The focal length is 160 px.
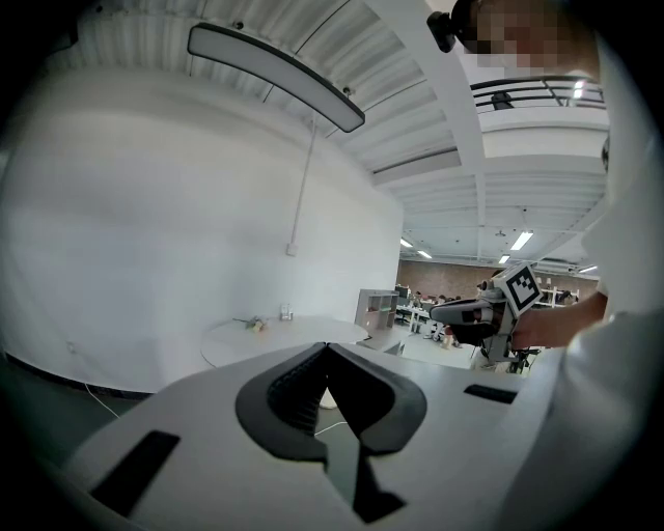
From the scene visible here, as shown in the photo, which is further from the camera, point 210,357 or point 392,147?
point 392,147

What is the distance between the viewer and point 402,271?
201.29 inches

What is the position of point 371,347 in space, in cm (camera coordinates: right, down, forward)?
(47.2, 92.6, 163.0)

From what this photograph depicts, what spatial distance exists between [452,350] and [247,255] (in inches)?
183.86

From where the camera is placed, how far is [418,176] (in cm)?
148.3

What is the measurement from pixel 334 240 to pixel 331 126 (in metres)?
1.17

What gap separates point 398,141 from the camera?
1272mm

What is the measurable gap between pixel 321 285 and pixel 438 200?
2352 millimetres

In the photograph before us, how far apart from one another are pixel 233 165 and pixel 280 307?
45.31 inches

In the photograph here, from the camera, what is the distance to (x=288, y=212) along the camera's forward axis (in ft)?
4.04

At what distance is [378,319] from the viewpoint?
2292 mm

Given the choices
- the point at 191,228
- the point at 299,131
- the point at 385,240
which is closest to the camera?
the point at 191,228

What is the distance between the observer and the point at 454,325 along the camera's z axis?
0.23 meters

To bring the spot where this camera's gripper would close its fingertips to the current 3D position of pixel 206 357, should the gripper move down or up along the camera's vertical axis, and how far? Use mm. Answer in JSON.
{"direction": "down", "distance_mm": 361}

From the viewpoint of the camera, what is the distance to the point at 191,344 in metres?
0.80

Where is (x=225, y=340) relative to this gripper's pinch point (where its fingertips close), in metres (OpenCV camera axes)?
(-0.584, 0.357, 0.615)

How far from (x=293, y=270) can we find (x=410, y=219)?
3061 mm

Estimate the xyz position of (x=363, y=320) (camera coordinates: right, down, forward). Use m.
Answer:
(0.423, 0.693, 1.903)

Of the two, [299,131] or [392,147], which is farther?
[392,147]

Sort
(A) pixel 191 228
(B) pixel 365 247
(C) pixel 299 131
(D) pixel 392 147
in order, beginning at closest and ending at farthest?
(A) pixel 191 228 → (C) pixel 299 131 → (D) pixel 392 147 → (B) pixel 365 247

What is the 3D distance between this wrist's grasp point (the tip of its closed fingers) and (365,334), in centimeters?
121.7

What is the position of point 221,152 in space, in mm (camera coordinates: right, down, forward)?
(-757, -793, 821)

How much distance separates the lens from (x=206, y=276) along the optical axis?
0.88 metres

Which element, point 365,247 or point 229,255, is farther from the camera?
point 365,247

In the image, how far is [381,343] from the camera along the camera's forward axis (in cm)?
177.1

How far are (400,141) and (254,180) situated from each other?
144.6cm

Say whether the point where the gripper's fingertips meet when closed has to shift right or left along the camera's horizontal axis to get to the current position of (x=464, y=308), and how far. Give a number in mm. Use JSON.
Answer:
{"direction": "right", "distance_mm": 214}
